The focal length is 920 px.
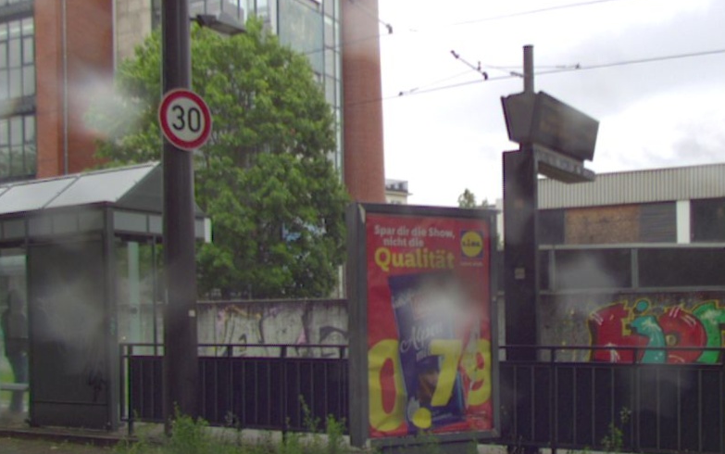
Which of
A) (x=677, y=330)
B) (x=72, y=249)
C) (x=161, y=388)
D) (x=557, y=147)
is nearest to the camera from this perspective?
(x=557, y=147)

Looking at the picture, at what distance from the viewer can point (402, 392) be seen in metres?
7.13

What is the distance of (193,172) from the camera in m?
31.9

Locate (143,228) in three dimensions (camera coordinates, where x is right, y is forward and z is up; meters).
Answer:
(-2.59, 11.05, -0.02)

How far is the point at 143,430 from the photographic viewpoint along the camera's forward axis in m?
8.78

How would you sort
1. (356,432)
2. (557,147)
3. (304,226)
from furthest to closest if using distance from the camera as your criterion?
(304,226), (557,147), (356,432)

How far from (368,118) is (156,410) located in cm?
450

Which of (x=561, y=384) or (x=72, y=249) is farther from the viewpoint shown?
(x=72, y=249)

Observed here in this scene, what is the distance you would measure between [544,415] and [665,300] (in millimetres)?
9745

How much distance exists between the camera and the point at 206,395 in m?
9.69

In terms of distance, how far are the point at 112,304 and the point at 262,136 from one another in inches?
905

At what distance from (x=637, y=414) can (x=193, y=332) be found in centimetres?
1622

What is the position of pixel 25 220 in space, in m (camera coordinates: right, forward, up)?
(-4.07, 11.34, 0.06)

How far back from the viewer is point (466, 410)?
7.38 m

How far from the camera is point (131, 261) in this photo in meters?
10.9

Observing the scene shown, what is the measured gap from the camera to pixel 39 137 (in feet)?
128

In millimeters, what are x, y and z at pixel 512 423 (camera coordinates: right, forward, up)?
(1305, 7861, -1655)

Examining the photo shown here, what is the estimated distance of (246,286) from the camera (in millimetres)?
33237

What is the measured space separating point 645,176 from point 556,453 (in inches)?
664

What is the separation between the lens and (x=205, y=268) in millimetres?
31094

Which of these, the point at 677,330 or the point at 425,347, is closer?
the point at 425,347

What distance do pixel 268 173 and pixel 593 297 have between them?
56.2 feet

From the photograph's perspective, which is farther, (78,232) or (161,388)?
(78,232)
